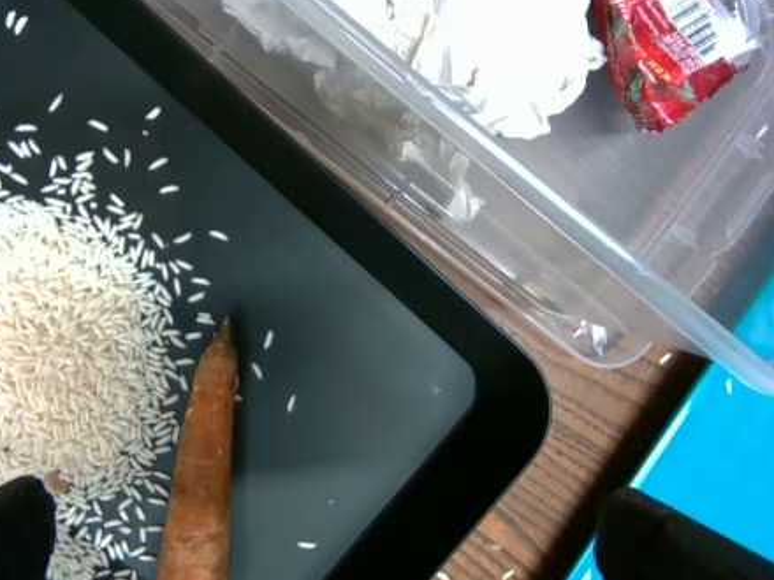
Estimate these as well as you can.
Operator: Is the gripper to the left of the black tray seen at (373, 471) in the image?
Robot: Yes.
Operator: For a student exercise: find the displacement, in the gripper frame, from the fingertips to the red wrapper seen at (660, 23). In centimeters, please. Just the number. Count right and up and forward as positive.
Robot: (12.5, 7.4, 16.6)
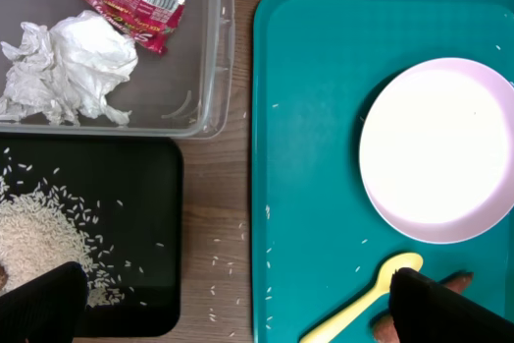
Operator: Is the gripper to the left of the red wrapper seen at (143, 12) in the image?
Robot: No.
Operator: For a student exercise: find the displacement, in the gripper frame, from the fingertips to the teal tray seen at (339, 38). In centimeters, please. Just the number. Positive means right and up and forward.
Robot: (10.2, 4.7, 27.6)
